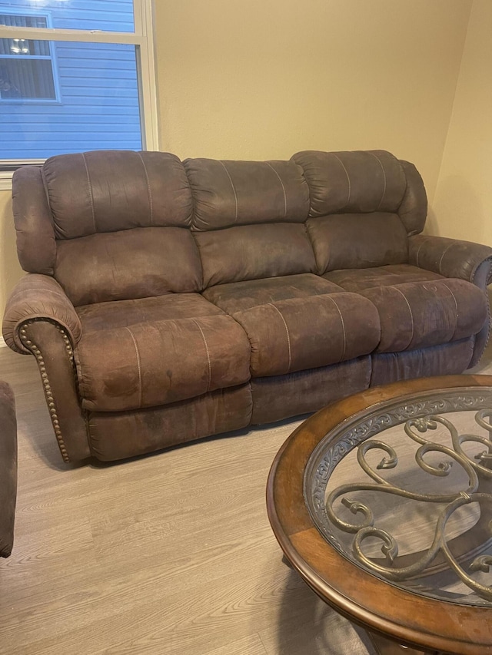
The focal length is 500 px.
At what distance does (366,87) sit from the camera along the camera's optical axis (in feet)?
9.81

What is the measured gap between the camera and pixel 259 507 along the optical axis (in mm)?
1692

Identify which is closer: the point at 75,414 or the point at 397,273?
the point at 75,414

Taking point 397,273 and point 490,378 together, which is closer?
point 490,378

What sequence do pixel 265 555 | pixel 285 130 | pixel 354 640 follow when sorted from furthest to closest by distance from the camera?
pixel 285 130 → pixel 265 555 → pixel 354 640

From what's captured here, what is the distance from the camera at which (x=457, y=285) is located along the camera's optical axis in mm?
2303

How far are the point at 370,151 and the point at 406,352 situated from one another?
4.05 feet

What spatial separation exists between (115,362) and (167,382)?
0.19 meters

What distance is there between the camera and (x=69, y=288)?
6.91 feet

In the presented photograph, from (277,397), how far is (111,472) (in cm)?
70

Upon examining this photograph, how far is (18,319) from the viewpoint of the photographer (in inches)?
62.4

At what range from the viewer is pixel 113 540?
1.55 m

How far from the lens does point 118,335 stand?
1.74m

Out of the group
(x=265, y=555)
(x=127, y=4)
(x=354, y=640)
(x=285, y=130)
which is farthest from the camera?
(x=285, y=130)

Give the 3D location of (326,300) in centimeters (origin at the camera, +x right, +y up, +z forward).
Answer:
(33, 11, 206)

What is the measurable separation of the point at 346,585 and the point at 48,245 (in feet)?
5.82

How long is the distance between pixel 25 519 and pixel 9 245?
149cm

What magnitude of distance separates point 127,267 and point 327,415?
48.7 inches

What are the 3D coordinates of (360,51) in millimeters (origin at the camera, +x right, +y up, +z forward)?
(666, 1599, 2887)

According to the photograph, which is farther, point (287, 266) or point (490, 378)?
point (287, 266)

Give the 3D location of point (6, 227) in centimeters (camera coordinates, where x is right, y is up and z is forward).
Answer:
(-122, 51, 254)

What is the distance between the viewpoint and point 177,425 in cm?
189

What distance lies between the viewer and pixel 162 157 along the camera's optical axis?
2352 mm
